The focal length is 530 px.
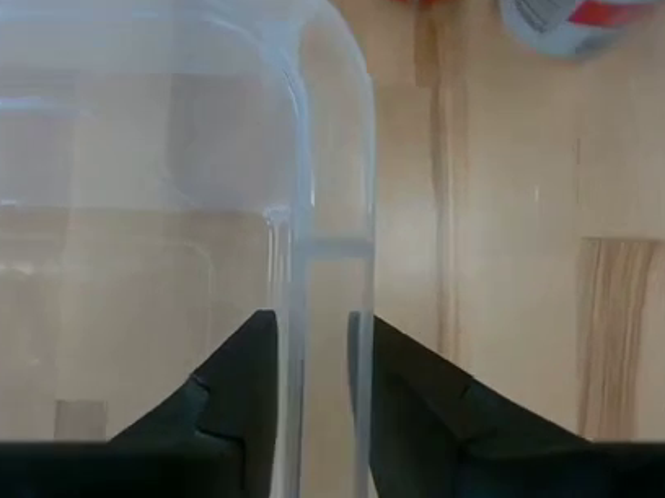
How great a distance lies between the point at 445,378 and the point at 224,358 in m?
0.03

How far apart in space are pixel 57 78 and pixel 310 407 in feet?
0.61

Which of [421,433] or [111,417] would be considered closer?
[421,433]

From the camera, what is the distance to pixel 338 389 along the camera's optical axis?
0.734ft

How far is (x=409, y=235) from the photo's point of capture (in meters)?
0.23

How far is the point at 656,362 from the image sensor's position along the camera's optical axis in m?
0.23

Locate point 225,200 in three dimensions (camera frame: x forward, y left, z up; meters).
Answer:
(0.229, 0.047, 0.021)

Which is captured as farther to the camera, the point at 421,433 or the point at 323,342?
the point at 323,342

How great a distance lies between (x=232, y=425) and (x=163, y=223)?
0.18m

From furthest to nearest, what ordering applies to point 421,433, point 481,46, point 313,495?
point 481,46 → point 313,495 → point 421,433

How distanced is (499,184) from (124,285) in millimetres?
168

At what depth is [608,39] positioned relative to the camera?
0.23m

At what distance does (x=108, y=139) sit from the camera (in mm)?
228

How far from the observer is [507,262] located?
0.23m

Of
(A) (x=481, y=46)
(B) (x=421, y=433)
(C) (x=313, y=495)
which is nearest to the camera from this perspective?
(B) (x=421, y=433)

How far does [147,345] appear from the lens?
0.730ft

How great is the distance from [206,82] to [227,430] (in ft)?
0.67

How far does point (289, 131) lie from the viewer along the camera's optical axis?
23.3 cm

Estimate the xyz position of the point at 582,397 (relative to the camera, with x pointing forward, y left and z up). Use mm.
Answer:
(230, -101, -61)

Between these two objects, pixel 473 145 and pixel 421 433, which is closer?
pixel 421 433

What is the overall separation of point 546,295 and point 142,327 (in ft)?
0.57

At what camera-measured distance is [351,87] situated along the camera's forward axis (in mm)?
235

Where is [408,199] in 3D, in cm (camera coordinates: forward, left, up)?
(23.3, -3.2, 2.1)
